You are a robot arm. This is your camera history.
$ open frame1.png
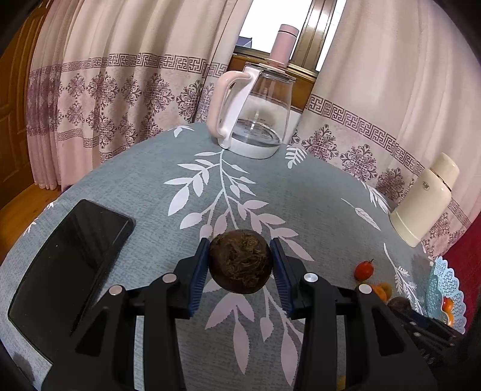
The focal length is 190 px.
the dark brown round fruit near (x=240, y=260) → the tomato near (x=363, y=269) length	0.191 m
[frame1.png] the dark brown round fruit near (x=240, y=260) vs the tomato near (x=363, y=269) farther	the tomato
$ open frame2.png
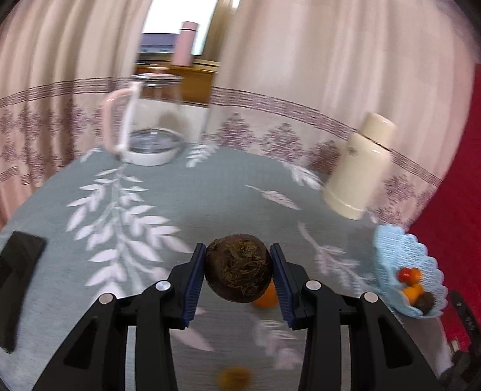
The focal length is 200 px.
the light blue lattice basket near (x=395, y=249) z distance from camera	0.305 m
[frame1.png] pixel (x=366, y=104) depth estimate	0.410 m
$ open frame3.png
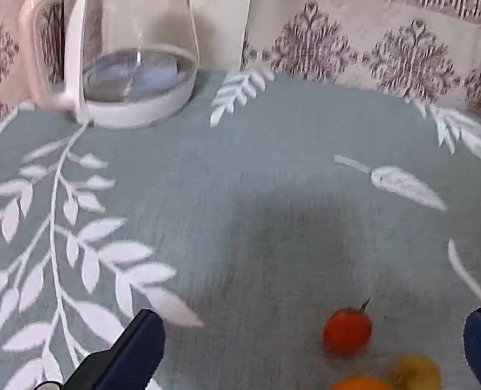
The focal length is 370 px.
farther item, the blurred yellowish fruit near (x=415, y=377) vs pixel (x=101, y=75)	pixel (x=101, y=75)
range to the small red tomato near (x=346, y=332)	0.183 m
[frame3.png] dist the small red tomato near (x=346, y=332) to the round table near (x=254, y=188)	0.147 m
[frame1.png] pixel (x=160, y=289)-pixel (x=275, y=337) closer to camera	pixel (x=160, y=289)
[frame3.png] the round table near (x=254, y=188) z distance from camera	0.300 m
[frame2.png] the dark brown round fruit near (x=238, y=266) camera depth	0.100 m
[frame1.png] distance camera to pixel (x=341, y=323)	0.141 m
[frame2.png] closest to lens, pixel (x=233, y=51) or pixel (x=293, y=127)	pixel (x=233, y=51)
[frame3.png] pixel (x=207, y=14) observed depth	0.533 m
